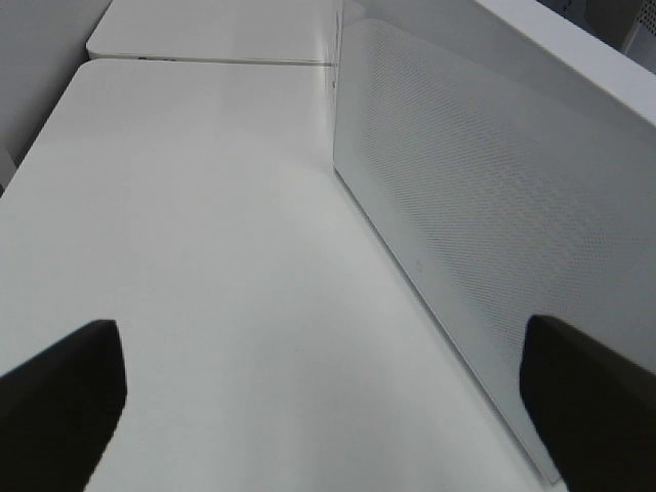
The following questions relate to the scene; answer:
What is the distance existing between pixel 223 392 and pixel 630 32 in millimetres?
445

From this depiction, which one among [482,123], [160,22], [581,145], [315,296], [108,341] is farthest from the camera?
[160,22]

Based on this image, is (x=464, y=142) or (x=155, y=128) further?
(x=155, y=128)

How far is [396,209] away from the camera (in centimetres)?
41.4

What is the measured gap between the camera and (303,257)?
43.8 centimetres

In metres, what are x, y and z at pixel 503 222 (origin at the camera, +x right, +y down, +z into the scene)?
(0.101, 0.000, 0.290)

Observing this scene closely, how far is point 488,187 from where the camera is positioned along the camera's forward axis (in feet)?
0.966

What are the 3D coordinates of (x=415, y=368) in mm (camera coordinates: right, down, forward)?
(65, 105, 369)

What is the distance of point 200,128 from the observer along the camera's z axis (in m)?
0.560

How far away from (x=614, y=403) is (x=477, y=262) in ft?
0.795

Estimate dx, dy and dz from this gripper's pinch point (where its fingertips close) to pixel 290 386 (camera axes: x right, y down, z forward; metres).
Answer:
(-0.025, 0.084, 0.240)

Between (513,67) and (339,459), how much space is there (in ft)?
0.837

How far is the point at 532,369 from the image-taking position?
0.383ft

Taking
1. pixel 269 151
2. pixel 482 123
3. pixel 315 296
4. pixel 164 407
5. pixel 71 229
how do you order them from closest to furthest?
pixel 482 123, pixel 164 407, pixel 315 296, pixel 71 229, pixel 269 151

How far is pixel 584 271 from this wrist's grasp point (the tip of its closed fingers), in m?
0.175

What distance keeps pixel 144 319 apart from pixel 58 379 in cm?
32.3

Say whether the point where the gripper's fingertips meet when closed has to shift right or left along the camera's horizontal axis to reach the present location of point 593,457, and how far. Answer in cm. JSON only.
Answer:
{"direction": "right", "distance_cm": 5.0}

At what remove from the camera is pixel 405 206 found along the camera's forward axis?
1.299ft

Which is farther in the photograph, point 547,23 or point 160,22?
point 160,22

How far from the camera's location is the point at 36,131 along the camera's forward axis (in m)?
0.576

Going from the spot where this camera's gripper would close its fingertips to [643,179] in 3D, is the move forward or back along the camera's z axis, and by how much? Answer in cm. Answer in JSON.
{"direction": "forward", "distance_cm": 8.2}

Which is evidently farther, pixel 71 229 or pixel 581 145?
pixel 71 229

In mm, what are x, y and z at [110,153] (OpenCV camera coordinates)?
(-226, -74, 532)

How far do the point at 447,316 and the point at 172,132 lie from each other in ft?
1.159

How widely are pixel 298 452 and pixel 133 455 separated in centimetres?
10.6

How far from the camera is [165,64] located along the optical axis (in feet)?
2.126

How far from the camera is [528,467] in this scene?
0.324 metres
